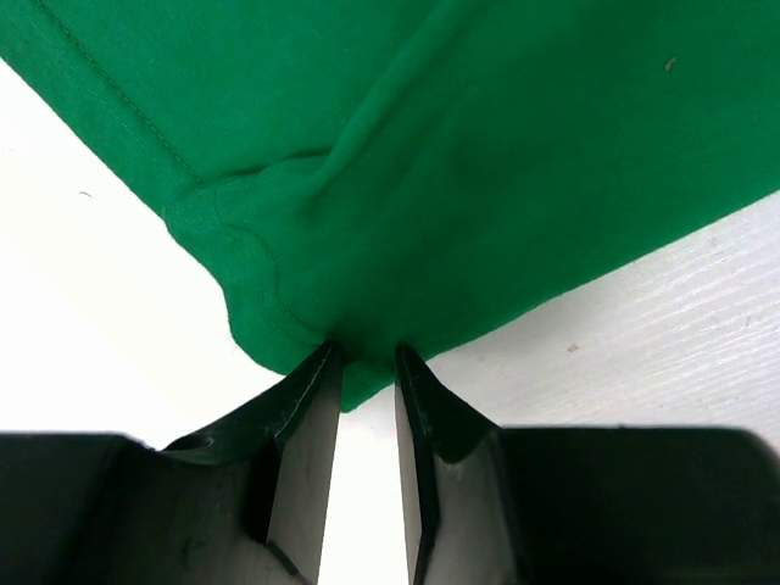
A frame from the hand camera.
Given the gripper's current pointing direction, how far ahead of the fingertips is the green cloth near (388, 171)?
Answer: 0.7 inches
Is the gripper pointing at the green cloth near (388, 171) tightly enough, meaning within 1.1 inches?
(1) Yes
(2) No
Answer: 2
